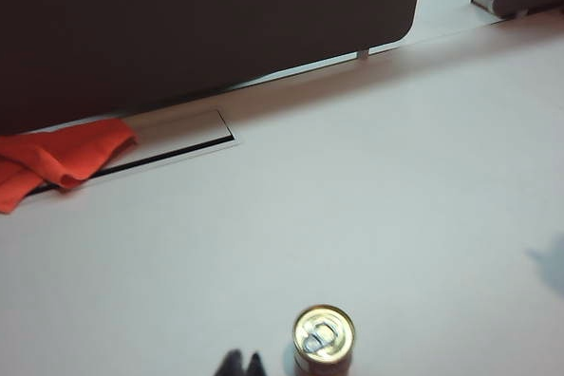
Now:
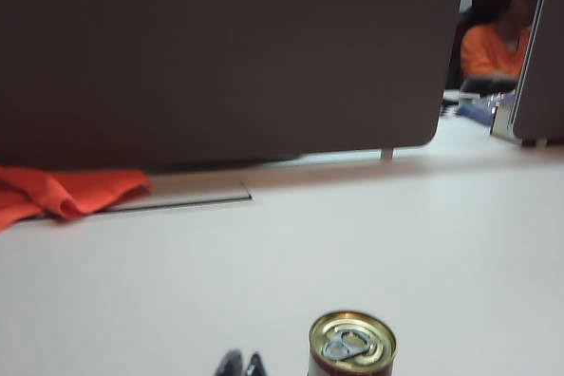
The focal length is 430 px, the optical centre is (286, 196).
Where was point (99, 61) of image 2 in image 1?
[52, 19]
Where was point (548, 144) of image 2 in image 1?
[529, 14]
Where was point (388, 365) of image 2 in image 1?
[349, 349]
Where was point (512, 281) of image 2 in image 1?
[463, 213]
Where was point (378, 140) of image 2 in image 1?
[354, 45]
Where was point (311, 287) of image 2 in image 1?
[294, 241]
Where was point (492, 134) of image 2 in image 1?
[473, 3]
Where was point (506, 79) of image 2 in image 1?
out of view
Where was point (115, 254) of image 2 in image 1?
[122, 226]
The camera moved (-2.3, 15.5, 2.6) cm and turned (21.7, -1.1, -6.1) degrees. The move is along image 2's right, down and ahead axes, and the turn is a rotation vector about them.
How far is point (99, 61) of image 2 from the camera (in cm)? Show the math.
Match in image 1: (52, 19)
Lens distortion: small
Without the rotation = (52, 19) rotated by (-21.7, 1.1, 6.1) degrees = (92, 171)
Parallax in y = 171 - 61 = 110 px
Pixels from centre = 171 - 196 = -25 px
Depth = (focal length · move down - pixels from centre · move ahead) / parallax = (430 · 15.5 - (-25) · 2.6) / 110 = (6665 - (-65)) / 110 = 6730 / 110 = 61.2 cm
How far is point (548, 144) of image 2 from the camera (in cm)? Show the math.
Match in image 1: (529, 14)
Lens distortion: small
Without the rotation = (529, 14) rotated by (-21.7, 1.1, 6.1) degrees = (531, 210)
Parallax in y = 210 - 144 = 66 px
Pixels from centre = 210 - 196 = 14 px
Depth = (focal length · move down - pixels from centre · move ahead) / parallax = (430 · 15.5 - 14 · 2.6) / 66 = (6665 - 36.4) / 66 = 6628.6 / 66 = 100.4 cm
